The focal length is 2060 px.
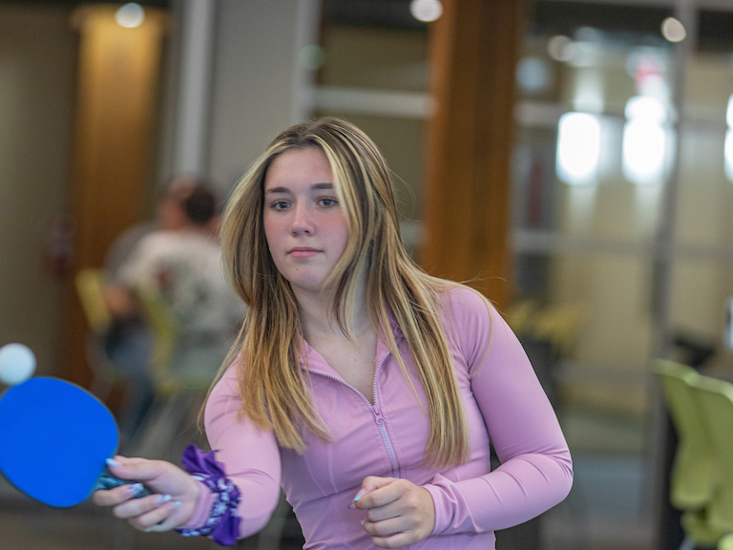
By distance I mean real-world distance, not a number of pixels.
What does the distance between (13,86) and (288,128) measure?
504 inches

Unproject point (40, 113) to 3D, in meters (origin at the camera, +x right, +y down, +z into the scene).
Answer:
(-2.44, -1.21, 15.45)

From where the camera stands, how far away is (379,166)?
2.81 m

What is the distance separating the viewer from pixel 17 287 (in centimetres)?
1548

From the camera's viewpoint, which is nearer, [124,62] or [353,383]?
[353,383]

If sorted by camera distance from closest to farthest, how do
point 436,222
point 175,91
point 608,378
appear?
point 436,222 → point 608,378 → point 175,91

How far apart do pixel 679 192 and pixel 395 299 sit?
30.1 ft

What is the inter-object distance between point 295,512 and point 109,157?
11.9 meters

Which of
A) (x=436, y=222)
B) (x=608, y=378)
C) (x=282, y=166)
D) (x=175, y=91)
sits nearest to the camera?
(x=282, y=166)

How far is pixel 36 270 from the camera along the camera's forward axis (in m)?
15.5

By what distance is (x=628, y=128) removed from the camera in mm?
12104

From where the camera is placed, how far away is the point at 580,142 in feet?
39.7

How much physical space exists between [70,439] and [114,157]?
41.7ft

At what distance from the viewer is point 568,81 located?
40.5ft

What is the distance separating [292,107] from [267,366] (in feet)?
30.9

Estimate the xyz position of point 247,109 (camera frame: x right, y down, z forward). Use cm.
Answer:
(-70, -98, 1219)

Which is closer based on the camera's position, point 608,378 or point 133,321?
point 133,321

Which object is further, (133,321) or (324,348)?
(133,321)

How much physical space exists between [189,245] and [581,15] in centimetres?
382

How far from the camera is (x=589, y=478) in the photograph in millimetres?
12327

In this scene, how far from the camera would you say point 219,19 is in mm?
12261

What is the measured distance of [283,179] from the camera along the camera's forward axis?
2.71 metres

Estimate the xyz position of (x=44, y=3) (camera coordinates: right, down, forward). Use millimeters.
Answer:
(-2379, -2006, 15214)
